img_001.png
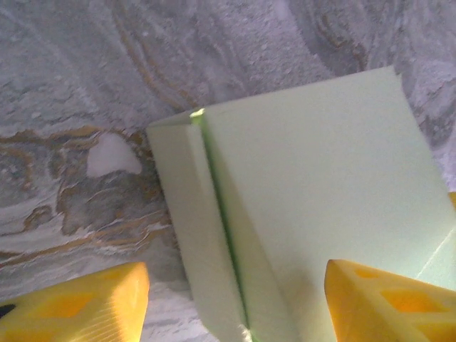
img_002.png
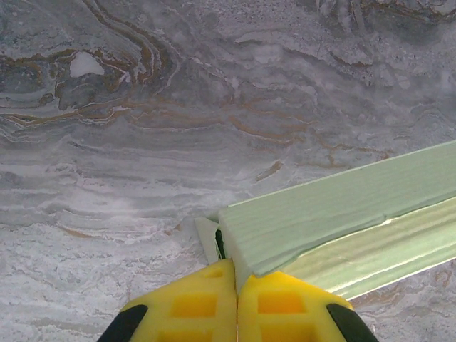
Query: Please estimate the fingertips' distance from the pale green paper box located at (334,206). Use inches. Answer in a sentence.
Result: Measured from the fingertips, the pale green paper box located at (334,206) is 1.6 in away.
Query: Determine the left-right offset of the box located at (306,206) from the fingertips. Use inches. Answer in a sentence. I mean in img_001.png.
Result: The left/right gap between the gripper fingers and the box located at (306,206) measures 1.1 in to the right.
